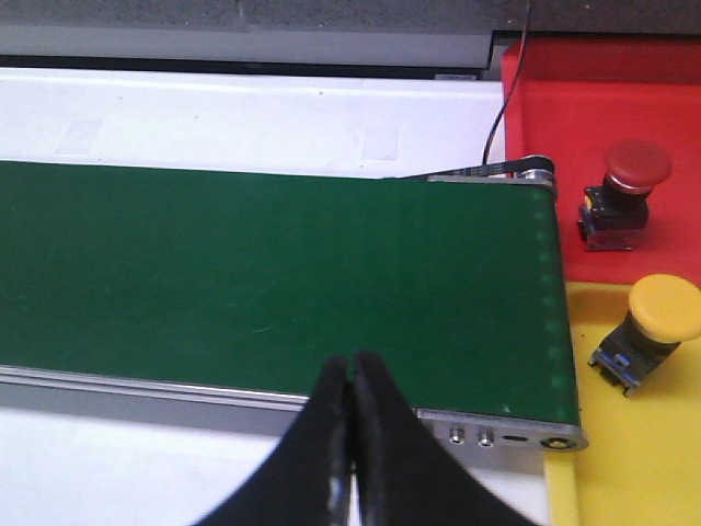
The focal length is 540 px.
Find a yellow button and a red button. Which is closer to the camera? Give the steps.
Yellow button: pixel (657, 318), depth ~ 27.3 cm
Red button: pixel (630, 176), depth ~ 32.7 cm
Comparison: 27.3 < 32.7
Closer to the camera: yellow button
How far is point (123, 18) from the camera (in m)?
0.499
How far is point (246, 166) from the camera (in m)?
0.466
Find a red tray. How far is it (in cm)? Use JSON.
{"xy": [592, 89], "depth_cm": 48.4}
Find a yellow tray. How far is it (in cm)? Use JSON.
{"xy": [646, 461], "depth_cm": 30.3}
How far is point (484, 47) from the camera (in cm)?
49.4
